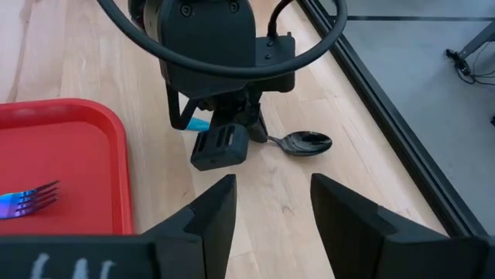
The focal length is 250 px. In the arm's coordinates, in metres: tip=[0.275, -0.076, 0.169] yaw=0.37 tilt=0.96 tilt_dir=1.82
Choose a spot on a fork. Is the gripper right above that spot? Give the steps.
Fork: pixel (21, 204)
Where the gripper would land: (230, 252)
Offset right in the picture: about -0.203 m
Offset up in the picture: about 0.036 m
Picture right, in the arm's axes = (cos(yaw), sin(yaw)) = (cos(0.37), sin(0.37)) = (0.932, 0.362)
Picture up, in the arm's axes = (-sin(yaw), cos(yaw)) = (-0.362, 0.932)
Move = offset right * picture right + offset up * picture up = -0.203 * (0.932, 0.362) + 0.036 * (-0.362, 0.932) = (-0.202, -0.040) m
Goal = tip + move = (0.275, -0.076) + (-0.202, -0.040) = (0.073, -0.116) m
Length of the move = sqrt((-0.202)^2 + (-0.040)^2) = 0.206 m
Lined up (within 0.02 m)? 0.206 >= 0.02, so no
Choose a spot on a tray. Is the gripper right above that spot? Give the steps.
Tray: pixel (63, 134)
Where the gripper would land: (230, 252)
Offset right in the picture: about -0.200 m
Offset up in the picture: about 0.120 m
Picture right, in the arm's axes = (cos(yaw), sin(yaw)) = (cos(0.37), sin(0.37)) = (0.932, 0.362)
Picture up, in the arm's axes = (-sin(yaw), cos(yaw)) = (-0.362, 0.932)
Move = offset right * picture right + offset up * picture up = -0.200 * (0.932, 0.362) + 0.120 * (-0.362, 0.932) = (-0.230, 0.039) m
Goal = tip + move = (0.275, -0.076) + (-0.230, 0.039) = (0.045, -0.037) m
Length of the move = sqrt((-0.230)^2 + 0.039^2) = 0.233 m
Lined up (within 0.02 m)? 0.233 >= 0.02, so no
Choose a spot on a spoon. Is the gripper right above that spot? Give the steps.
Spoon: pixel (303, 143)
Where the gripper would land: (230, 252)
Offset right in the picture: about 0.091 m
Offset up in the picture: about 0.134 m
Picture right, in the arm's axes = (cos(yaw), sin(yaw)) = (cos(0.37), sin(0.37)) = (0.932, 0.362)
Picture up, in the arm's axes = (-sin(yaw), cos(yaw)) = (-0.362, 0.932)
Move = offset right * picture right + offset up * picture up = 0.091 * (0.932, 0.362) + 0.134 * (-0.362, 0.932) = (0.036, 0.158) m
Goal = tip + move = (0.275, -0.076) + (0.036, 0.158) = (0.311, 0.082) m
Length of the move = sqrt(0.036^2 + 0.158^2) = 0.162 m
Lined up (within 0.02 m)? 0.162 >= 0.02, so no
